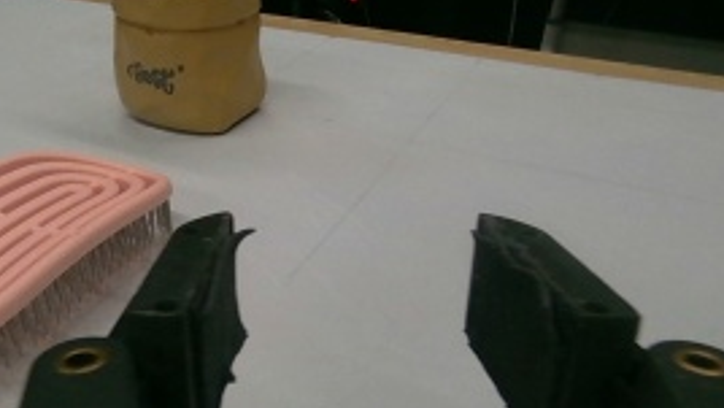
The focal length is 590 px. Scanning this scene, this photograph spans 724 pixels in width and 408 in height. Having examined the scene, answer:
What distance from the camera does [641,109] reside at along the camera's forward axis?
0.363 m

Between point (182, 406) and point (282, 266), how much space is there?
153mm

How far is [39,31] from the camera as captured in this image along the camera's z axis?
1.587 feet

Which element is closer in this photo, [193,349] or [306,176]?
[193,349]

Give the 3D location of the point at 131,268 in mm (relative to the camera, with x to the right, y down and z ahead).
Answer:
(-89, 25, 217)

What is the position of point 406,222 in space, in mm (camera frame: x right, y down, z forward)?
(18, 8, 254)

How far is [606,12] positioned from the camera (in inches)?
62.96

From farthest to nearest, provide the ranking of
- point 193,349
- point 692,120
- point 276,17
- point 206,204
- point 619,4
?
1. point 619,4
2. point 276,17
3. point 692,120
4. point 206,204
5. point 193,349

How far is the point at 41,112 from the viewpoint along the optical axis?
34.6cm

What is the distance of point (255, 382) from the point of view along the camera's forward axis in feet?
0.579

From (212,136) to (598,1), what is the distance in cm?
152.3

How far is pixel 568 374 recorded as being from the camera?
7.8 cm

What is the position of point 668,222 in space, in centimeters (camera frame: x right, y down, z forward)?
(12.8, 0.9, 26.0)

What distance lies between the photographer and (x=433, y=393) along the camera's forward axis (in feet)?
0.579

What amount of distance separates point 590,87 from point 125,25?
0.281m

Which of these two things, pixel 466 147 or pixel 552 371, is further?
pixel 466 147

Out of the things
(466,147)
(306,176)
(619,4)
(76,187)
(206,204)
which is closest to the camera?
(76,187)

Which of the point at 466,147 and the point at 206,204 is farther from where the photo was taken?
the point at 466,147

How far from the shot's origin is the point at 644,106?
14.40 inches

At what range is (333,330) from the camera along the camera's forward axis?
0.647 ft

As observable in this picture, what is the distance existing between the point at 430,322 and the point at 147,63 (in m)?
0.204

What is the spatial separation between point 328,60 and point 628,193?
0.764 ft

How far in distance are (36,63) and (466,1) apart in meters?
1.502
